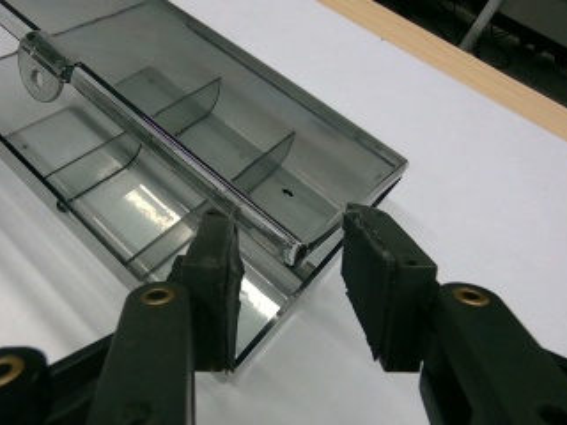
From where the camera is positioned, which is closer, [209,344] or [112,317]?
[209,344]

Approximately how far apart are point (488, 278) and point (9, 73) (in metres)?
0.279

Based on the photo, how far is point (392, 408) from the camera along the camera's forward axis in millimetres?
173

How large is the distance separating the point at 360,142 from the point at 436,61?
0.832ft

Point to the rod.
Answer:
(151, 140)

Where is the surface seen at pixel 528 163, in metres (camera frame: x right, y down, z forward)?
(0.176, -0.035, 0.288)

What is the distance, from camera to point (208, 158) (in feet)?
0.744

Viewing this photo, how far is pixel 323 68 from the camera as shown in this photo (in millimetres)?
305

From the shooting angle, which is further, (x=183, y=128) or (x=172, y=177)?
(x=183, y=128)

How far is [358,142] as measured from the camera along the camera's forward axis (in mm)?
194

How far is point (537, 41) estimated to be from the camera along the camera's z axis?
1755 millimetres

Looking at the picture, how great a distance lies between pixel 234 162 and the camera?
0.230m

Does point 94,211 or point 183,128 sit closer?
point 94,211

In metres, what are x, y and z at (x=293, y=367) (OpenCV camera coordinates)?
(0.004, 0.069, 0.173)

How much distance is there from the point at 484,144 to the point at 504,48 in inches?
72.50

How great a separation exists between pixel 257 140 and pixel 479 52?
6.009 feet

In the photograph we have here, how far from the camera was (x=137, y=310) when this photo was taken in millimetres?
63

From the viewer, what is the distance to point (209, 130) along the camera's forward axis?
0.787ft
